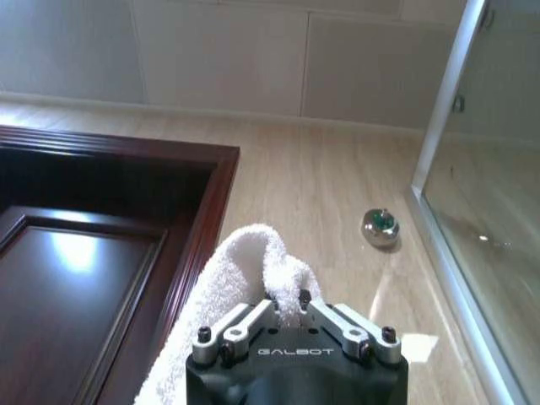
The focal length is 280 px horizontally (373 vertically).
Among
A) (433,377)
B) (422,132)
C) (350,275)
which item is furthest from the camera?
(422,132)

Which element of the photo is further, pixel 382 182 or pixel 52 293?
pixel 382 182

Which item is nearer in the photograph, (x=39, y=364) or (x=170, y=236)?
(x=39, y=364)

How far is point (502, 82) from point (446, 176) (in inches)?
7.61

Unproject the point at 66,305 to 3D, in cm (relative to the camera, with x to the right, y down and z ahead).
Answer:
(-48.9, 17.6, 64.2)

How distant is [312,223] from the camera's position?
2.307 ft

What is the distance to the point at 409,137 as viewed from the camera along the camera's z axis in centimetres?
101.8

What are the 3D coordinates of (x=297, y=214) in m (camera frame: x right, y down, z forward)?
(0.066, 0.015, 0.723)

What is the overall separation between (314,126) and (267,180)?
0.329 m

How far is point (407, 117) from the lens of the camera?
100.8cm

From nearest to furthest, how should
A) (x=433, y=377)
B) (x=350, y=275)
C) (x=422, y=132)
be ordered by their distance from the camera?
1. (x=433, y=377)
2. (x=350, y=275)
3. (x=422, y=132)

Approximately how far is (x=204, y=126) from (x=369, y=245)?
66.6 cm

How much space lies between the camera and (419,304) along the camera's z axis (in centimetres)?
56.0

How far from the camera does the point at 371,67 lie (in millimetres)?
943

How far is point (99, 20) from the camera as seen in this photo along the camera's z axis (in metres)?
0.947

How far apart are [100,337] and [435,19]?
3.779 feet

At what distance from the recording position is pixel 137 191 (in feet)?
2.855

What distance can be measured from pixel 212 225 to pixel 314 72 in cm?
57.5

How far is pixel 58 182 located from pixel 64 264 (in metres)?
0.269

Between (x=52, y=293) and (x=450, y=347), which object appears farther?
(x=52, y=293)

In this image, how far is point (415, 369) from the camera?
475 millimetres

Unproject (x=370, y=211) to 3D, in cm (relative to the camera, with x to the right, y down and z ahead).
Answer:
(25.2, 0.8, 69.8)

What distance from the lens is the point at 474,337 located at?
486 mm
